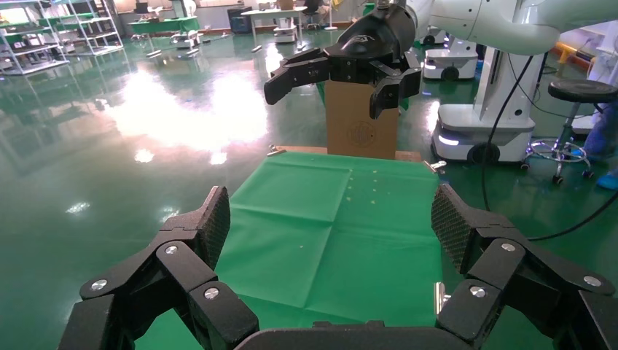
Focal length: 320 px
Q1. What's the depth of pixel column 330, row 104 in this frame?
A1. About 159.6 centimetres.

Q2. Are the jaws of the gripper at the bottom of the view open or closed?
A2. They are open, with a wide gap between them.

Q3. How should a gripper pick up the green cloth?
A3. Pinch it gently at an edge or corner and lift slowly, after freeing it from anything holding it down.

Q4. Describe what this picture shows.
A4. A black gripper points at a table covered in green cloth, with another robot arm, a brown cardboard box, a stool and shelving in a large room with a shiny green floor.

